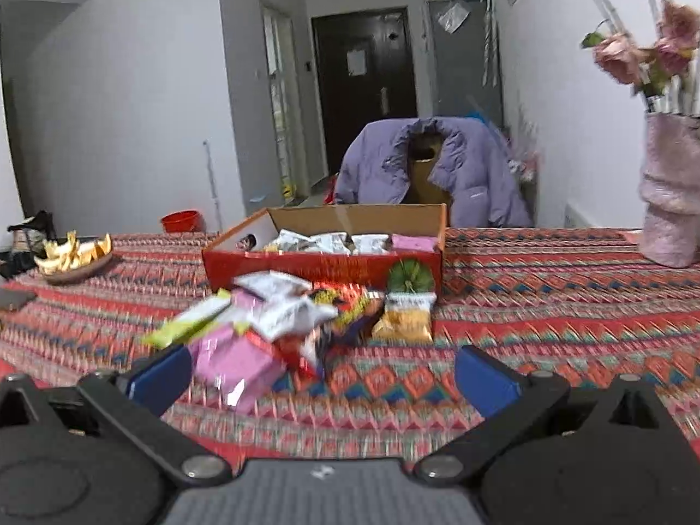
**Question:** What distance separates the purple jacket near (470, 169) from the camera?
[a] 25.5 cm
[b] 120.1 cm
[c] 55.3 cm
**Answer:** [b] 120.1 cm

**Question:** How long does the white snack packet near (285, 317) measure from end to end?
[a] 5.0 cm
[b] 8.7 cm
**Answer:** [b] 8.7 cm

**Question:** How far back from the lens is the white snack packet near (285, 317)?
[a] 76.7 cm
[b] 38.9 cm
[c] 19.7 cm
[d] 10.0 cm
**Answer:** [b] 38.9 cm

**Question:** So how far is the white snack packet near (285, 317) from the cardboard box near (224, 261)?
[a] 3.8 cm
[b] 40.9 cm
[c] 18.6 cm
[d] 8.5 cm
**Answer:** [c] 18.6 cm

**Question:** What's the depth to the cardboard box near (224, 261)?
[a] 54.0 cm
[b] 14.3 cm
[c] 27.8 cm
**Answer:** [a] 54.0 cm

